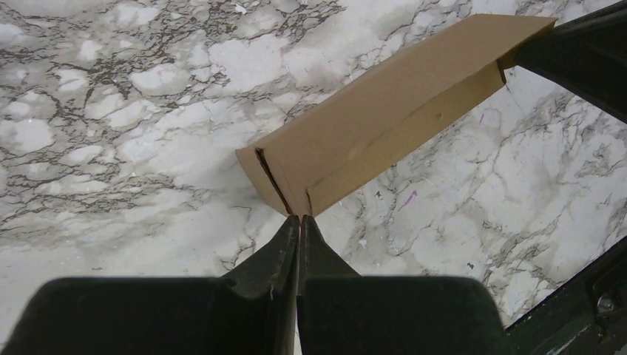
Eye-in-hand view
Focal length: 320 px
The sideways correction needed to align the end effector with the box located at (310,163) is 0.2 in to the right.
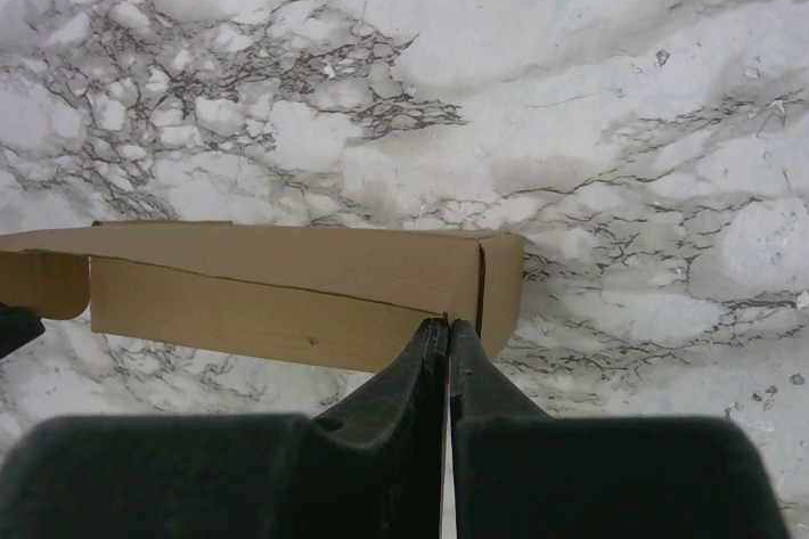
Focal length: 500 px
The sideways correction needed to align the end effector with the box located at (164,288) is 4.7 in to the left.
